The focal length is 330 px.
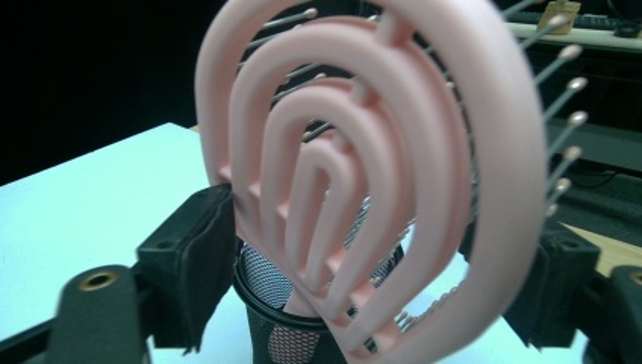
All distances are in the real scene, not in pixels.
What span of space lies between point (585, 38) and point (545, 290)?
114.4 cm

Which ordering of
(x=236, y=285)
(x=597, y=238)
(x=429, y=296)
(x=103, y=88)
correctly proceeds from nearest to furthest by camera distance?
(x=236, y=285) → (x=429, y=296) → (x=597, y=238) → (x=103, y=88)

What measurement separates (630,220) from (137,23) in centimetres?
211.4

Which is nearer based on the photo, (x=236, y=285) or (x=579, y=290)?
(x=579, y=290)

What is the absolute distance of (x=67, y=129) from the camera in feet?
3.296

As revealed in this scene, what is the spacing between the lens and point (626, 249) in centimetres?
34.4

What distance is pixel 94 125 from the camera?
1066mm

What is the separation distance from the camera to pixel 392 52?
0.069 m

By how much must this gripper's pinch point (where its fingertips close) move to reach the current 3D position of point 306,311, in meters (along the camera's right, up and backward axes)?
(-0.015, -0.048, -0.027)

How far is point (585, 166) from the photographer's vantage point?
1712mm

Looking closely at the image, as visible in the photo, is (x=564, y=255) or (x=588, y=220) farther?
(x=588, y=220)

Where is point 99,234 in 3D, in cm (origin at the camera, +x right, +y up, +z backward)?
(-21.4, -5.1, -31.7)

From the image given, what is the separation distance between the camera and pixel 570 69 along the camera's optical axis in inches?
51.91

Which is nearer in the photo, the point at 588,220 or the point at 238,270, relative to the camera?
the point at 238,270

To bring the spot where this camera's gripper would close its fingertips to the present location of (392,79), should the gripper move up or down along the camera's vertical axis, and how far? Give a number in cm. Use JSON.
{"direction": "up", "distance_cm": 2.7}

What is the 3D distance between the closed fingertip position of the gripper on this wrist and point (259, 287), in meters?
0.076

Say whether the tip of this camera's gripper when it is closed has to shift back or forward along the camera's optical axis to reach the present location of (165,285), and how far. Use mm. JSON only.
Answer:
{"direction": "back", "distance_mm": 46}

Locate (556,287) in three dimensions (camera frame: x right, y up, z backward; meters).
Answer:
(0.050, -0.022, -0.069)

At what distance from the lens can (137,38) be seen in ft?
3.562

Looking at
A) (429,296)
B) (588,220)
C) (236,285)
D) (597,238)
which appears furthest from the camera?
(588,220)

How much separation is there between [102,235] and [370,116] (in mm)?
339

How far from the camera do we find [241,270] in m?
0.160

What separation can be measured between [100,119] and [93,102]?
0.194ft

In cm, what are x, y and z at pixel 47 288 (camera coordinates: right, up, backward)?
(-21.9, -8.6, -26.2)

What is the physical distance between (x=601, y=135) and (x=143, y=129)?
177.9 centimetres

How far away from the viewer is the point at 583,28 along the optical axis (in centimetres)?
105.4

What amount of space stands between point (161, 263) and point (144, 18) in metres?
1.287
